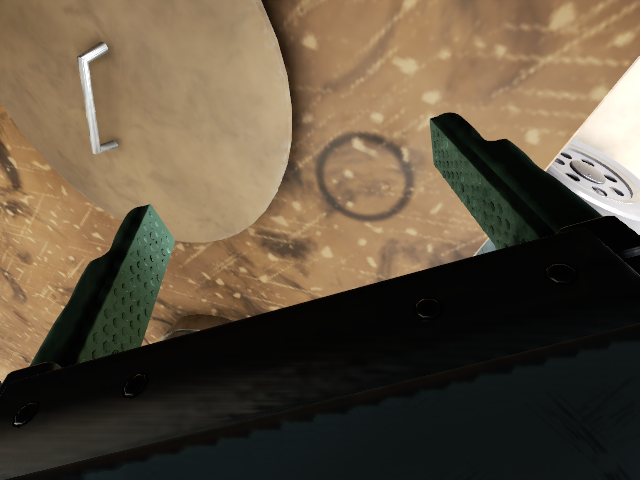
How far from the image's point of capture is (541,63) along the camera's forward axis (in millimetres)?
239

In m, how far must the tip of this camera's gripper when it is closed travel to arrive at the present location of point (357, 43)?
0.168

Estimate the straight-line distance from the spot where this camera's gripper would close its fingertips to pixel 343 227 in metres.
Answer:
0.223

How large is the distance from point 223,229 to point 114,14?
0.198m

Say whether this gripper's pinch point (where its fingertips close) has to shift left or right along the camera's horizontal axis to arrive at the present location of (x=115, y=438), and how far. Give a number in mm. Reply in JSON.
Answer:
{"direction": "left", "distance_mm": 20}

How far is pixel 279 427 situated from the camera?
5.1 centimetres

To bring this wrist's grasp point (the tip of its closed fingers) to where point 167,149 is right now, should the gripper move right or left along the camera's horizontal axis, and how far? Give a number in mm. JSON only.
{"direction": "left", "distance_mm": 126}

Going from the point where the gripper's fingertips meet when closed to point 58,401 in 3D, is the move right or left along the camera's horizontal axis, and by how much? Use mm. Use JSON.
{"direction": "left", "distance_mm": 35}

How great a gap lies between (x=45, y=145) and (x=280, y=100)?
0.934 feet

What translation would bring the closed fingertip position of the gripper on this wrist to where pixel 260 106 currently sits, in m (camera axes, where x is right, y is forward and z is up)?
(-0.035, 0.140, 0.080)

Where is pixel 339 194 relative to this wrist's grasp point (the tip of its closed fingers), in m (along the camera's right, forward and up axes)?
(0.029, 0.198, 0.019)

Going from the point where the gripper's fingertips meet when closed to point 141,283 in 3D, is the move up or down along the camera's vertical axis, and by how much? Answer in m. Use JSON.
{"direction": "down", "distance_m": 0.037}

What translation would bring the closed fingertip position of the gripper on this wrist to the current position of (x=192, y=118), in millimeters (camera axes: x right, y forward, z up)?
(-94, 159, 77)

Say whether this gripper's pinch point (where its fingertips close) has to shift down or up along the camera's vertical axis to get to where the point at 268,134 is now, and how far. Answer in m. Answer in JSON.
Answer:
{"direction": "up", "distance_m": 0.062}

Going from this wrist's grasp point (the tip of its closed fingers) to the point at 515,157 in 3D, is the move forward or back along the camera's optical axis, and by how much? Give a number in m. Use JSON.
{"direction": "back", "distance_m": 0.045}

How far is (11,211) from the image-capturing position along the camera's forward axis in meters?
0.561

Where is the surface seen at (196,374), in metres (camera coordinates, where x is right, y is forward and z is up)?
(-0.020, 0.062, -0.022)

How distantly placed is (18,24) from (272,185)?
0.243 meters

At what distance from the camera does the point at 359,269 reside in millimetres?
398

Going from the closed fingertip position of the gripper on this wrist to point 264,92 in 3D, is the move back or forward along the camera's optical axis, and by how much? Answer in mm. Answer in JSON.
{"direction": "forward", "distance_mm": 133}
